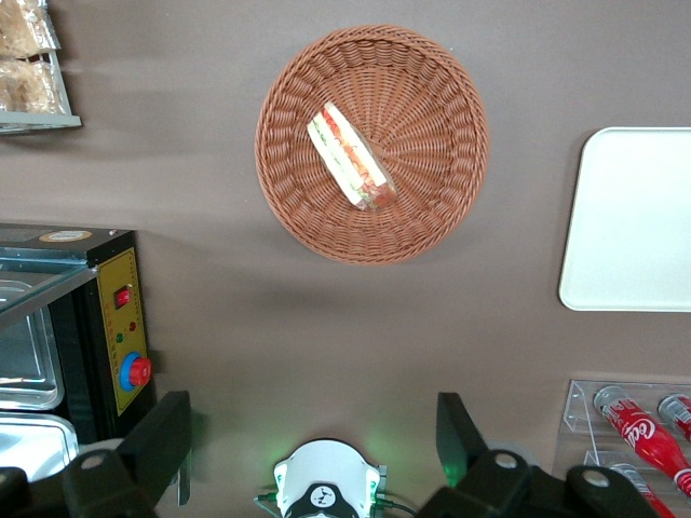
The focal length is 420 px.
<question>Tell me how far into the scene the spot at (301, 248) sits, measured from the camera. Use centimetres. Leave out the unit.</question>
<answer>62.7</answer>
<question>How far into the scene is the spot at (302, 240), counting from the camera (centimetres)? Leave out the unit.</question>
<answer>56.4</answer>
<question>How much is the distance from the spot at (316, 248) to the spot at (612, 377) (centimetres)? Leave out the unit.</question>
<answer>52.5</answer>
